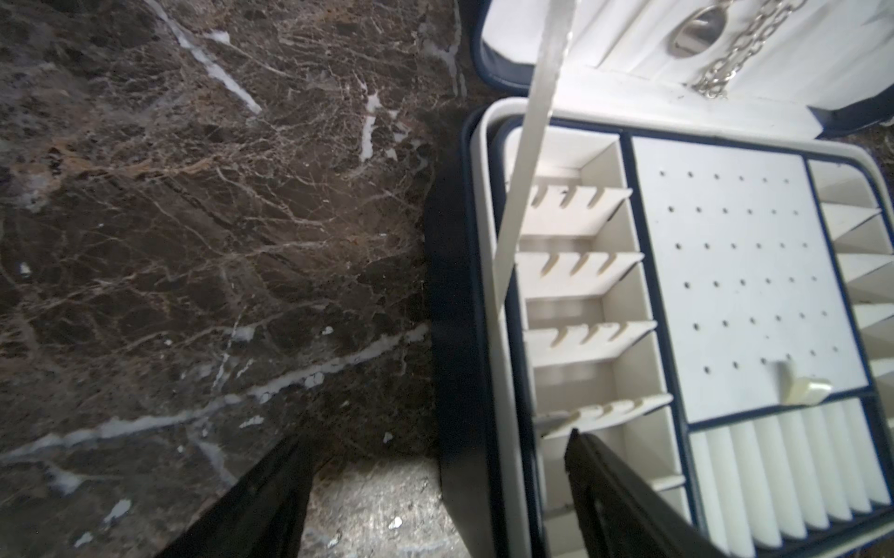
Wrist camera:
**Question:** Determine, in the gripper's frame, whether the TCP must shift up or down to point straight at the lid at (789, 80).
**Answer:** up

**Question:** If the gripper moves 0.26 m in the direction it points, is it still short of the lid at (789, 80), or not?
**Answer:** no

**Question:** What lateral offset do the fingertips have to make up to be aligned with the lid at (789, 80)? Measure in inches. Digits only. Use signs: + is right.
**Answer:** +6.6

